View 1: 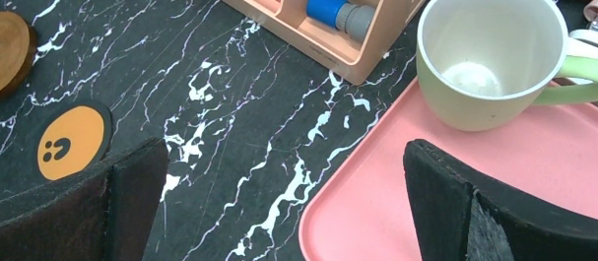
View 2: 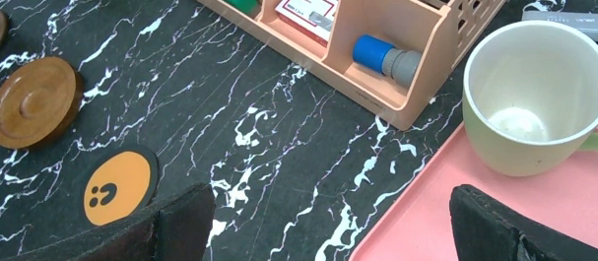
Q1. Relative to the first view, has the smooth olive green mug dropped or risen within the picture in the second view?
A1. dropped

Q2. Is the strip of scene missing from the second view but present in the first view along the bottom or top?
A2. bottom

